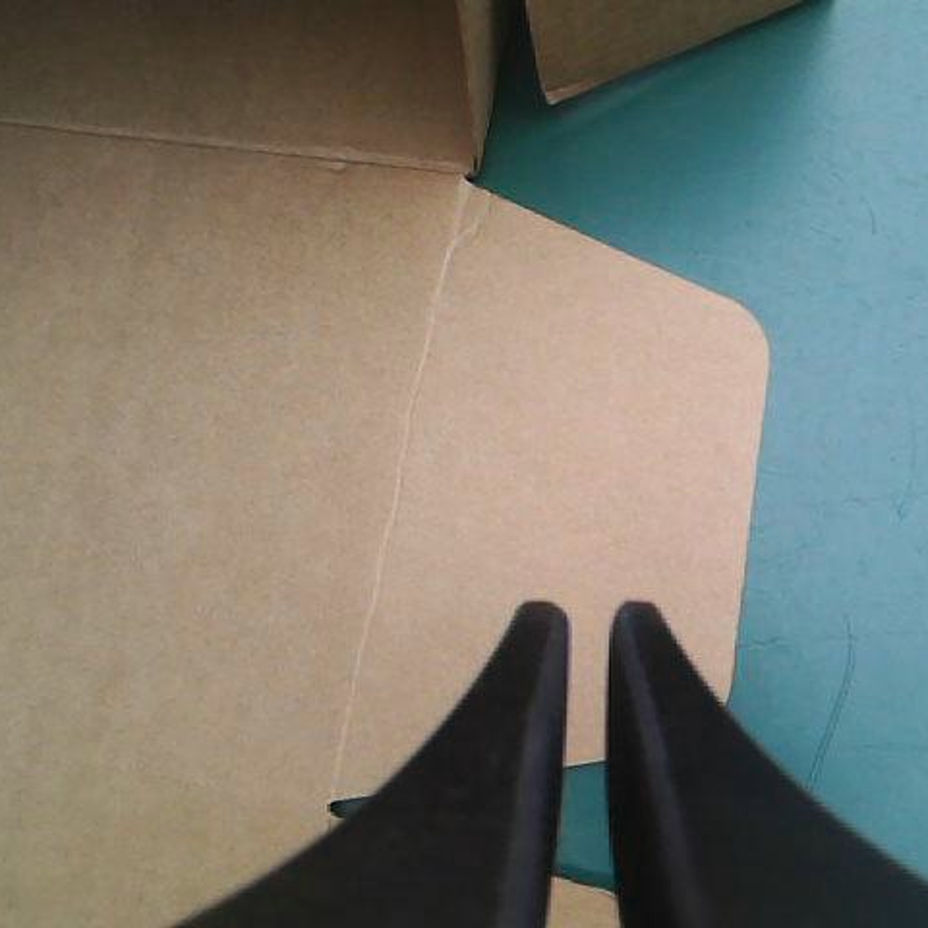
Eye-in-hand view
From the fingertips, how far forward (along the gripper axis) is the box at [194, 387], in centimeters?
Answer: 16.6 centimeters
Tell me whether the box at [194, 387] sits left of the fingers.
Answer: Yes
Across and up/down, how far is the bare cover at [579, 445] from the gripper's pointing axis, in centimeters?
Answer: Left 0.1 centimeters, down 2.9 centimeters
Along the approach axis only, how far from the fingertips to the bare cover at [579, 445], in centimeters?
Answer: 14.6 centimeters
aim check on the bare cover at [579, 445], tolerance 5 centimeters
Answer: Yes
